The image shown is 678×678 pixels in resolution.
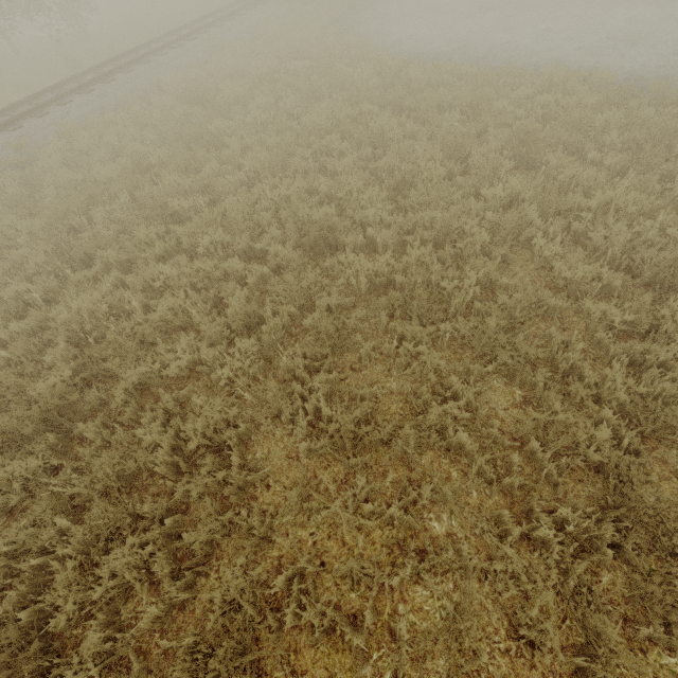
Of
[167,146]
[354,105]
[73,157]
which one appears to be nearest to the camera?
[354,105]

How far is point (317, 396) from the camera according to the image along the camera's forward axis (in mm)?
4086

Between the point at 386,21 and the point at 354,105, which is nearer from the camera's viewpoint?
the point at 354,105

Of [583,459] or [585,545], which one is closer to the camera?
[585,545]

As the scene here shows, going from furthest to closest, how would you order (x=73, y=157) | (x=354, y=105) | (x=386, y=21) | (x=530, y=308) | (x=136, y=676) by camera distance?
(x=386, y=21)
(x=73, y=157)
(x=354, y=105)
(x=530, y=308)
(x=136, y=676)

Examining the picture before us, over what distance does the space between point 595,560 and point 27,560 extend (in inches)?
226

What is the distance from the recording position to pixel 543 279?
507cm

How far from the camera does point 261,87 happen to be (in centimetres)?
1079

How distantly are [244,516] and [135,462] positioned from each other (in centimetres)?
158

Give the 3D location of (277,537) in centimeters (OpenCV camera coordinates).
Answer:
(-62, 200, 341)

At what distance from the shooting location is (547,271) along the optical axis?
502cm

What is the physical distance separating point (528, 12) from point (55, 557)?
837 inches

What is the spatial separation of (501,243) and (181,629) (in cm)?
630

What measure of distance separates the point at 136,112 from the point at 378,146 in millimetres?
7636

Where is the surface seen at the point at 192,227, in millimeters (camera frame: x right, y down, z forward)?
(-2874, -2189, 6641)

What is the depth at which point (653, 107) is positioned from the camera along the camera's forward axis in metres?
7.01

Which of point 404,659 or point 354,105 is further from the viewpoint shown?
point 354,105

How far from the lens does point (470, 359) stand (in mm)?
4289

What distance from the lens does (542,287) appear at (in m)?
4.63

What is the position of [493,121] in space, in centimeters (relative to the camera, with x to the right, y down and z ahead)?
(346, -489, 762)

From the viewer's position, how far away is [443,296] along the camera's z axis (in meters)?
5.14

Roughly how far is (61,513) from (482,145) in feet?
30.7

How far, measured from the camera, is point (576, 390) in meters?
3.72
